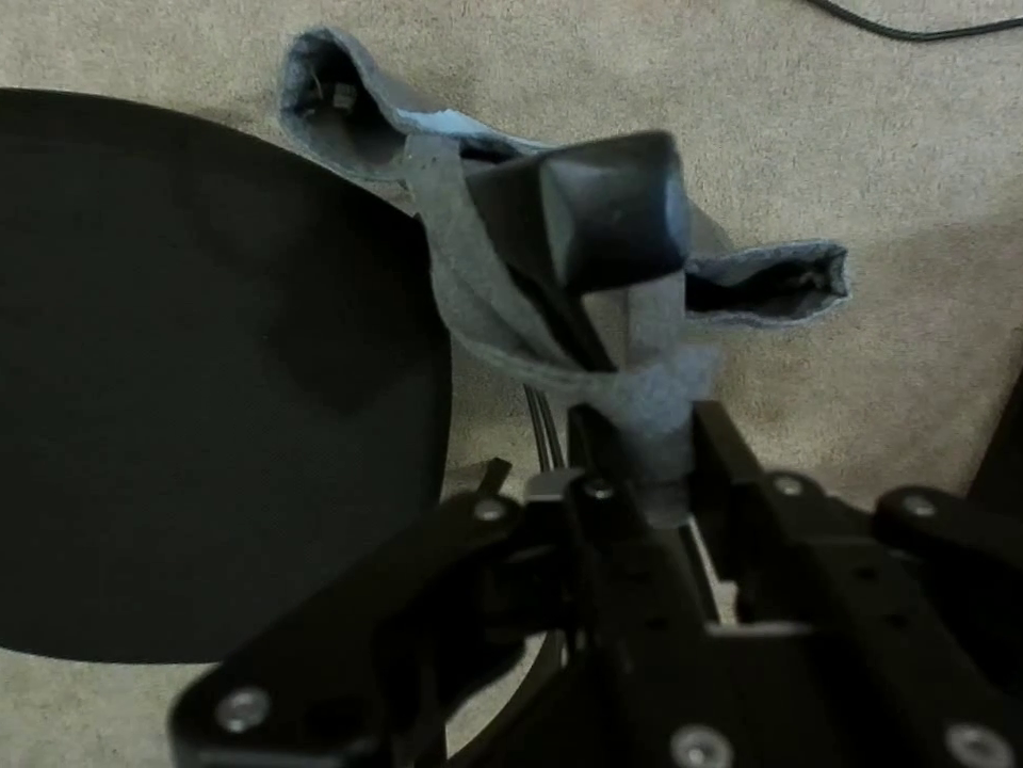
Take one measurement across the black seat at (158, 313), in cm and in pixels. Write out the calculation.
Actual span: about 43.9 cm
Edges: (158, 109), (158, 661)
Apparent span = 661 - 109 = 552 px
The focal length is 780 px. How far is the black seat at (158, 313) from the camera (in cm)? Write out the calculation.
Distance from the camera = focal length * actual span / apparent span = 780 * 43.9 / 552 = 62.0 cm
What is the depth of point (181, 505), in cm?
61.0
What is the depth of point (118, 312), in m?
0.57
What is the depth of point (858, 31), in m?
0.92
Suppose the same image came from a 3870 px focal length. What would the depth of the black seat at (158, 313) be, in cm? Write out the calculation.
Distance from the camera = focal length * actual span / apparent span = 3870 * 43.9 / 552 = 307.8 cm
